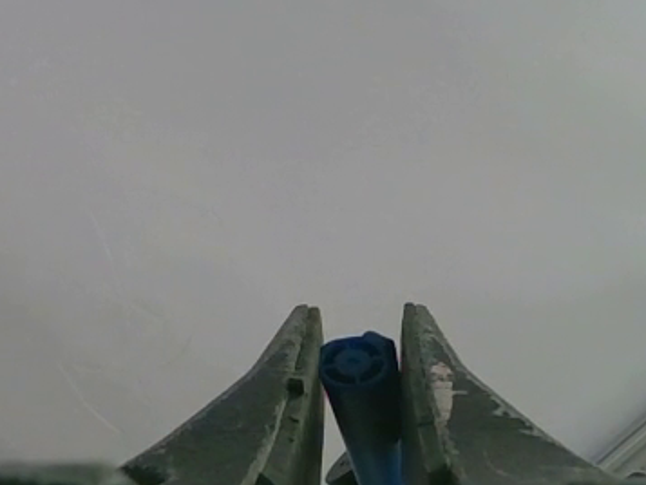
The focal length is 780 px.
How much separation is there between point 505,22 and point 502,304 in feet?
0.960

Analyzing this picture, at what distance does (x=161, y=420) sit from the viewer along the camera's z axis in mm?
839

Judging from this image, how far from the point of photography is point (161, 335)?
827 millimetres

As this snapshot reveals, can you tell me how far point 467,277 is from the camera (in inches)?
32.10

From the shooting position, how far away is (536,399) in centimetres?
83.4

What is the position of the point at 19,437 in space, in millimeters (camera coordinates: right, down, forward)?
(-316, 203, 840)

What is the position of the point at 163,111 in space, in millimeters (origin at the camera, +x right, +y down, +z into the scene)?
(-159, -133, 795)

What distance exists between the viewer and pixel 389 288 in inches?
32.19

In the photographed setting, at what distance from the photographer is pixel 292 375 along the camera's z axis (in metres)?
0.104

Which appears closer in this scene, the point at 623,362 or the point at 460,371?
the point at 460,371

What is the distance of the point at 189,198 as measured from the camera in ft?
2.647

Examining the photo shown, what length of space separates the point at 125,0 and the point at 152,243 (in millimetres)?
244

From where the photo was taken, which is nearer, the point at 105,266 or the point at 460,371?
the point at 460,371

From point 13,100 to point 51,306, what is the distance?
212 mm

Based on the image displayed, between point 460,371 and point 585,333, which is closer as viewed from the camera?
point 460,371

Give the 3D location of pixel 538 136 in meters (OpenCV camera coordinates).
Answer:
(0.224, -0.110, 0.795)

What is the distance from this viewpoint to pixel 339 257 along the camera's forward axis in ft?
2.669

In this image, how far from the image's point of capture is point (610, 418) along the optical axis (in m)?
0.835

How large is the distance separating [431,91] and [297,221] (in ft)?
0.628

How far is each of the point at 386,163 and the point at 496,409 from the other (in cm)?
71.7

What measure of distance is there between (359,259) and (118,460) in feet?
1.089
